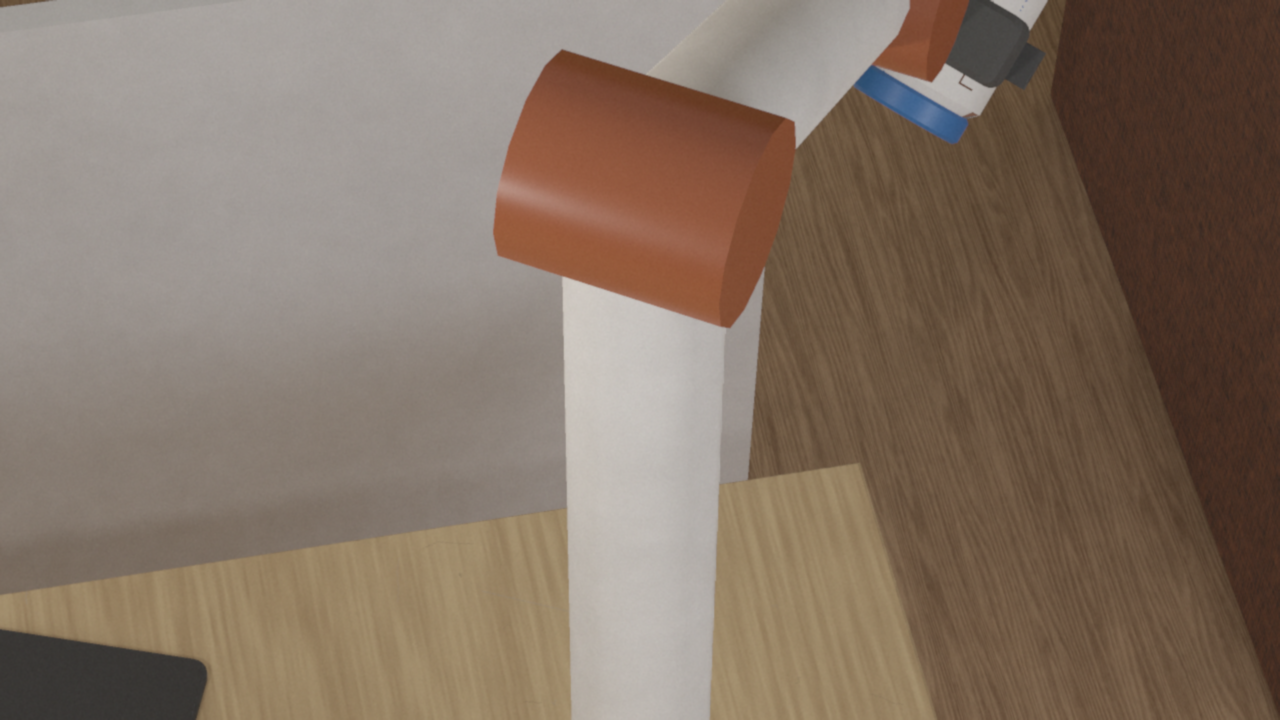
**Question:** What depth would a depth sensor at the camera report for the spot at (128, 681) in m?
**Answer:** ~2.09m.

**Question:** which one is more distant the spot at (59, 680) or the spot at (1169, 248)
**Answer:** The spot at (1169, 248).

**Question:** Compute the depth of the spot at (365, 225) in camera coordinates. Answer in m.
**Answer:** ~2.37m.

